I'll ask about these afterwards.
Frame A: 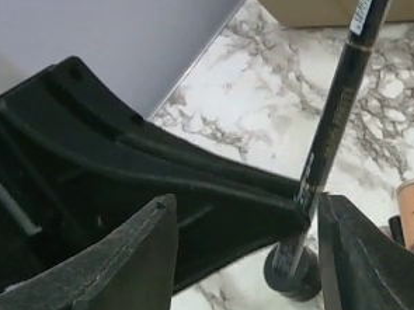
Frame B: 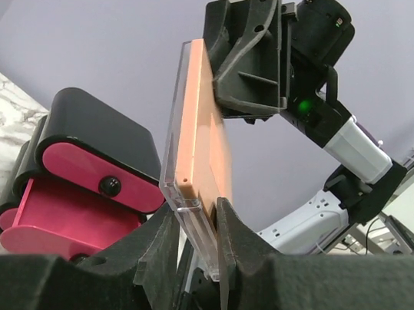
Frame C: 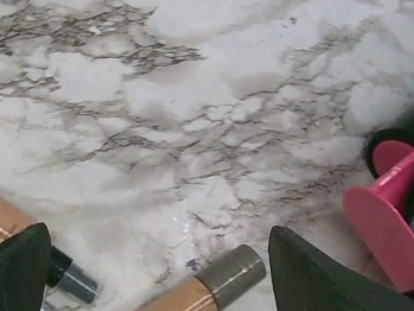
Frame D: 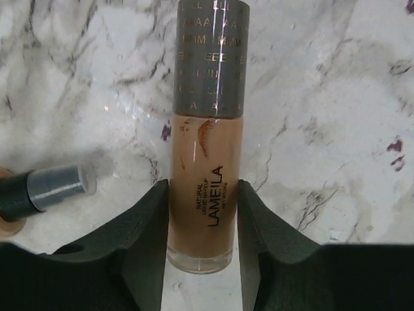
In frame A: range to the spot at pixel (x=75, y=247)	0.22m.
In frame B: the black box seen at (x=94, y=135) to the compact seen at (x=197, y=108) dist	0.31m.
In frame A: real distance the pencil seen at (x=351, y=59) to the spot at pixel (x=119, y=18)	0.60m.
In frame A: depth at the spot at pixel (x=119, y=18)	0.72m.
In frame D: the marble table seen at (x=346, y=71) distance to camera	0.18m.
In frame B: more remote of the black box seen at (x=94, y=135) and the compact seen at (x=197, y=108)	The black box.
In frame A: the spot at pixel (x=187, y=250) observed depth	0.22m.
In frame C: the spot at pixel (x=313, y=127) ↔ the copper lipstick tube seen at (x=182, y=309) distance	0.20m.
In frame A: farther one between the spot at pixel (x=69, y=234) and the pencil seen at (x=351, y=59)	The spot at pixel (x=69, y=234).
